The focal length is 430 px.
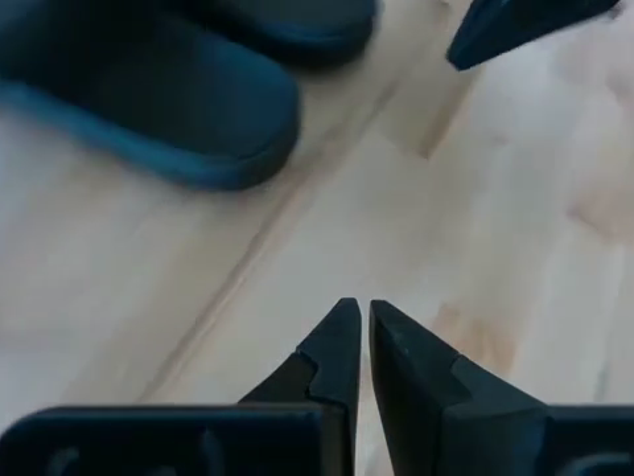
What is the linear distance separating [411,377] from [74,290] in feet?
0.604

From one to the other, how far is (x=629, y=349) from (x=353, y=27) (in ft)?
0.825

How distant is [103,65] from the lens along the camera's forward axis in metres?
0.231

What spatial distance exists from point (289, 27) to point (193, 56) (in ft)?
0.203

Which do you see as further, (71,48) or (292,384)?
(71,48)

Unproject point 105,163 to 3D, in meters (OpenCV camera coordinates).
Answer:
(-0.117, -0.041, 0.237)

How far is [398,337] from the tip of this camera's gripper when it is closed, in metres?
0.028

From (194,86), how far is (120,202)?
2.91 inches

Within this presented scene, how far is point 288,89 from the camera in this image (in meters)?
0.240

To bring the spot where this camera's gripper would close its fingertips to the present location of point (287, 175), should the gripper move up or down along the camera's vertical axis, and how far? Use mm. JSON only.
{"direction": "up", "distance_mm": 57}

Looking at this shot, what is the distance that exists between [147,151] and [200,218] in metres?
0.042

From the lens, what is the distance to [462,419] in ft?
0.170

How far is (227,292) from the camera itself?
0.211 metres

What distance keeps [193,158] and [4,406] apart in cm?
13.2

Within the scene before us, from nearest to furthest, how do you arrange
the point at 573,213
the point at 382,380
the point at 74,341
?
1. the point at 382,380
2. the point at 74,341
3. the point at 573,213

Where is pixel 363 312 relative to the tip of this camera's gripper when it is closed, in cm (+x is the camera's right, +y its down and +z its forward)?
(1.0, 1.6, 9.9)

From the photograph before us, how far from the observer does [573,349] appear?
22.5 centimetres

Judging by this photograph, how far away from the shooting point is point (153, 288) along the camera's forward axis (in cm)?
20.6

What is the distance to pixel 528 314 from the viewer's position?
23.2 centimetres

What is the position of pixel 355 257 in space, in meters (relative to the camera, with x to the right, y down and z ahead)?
(0.021, 0.010, 0.233)

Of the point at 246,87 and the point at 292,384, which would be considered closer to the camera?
the point at 292,384

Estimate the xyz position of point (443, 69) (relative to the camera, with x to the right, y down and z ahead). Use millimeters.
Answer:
(96, -128, 322)

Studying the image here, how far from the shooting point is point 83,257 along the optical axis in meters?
0.209

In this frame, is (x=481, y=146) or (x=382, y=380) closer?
(x=382, y=380)

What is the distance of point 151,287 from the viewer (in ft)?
0.677

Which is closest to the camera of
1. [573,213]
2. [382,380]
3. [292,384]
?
[292,384]

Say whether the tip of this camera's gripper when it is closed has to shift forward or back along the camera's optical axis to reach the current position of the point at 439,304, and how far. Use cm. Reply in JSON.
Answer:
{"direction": "forward", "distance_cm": 11.7}
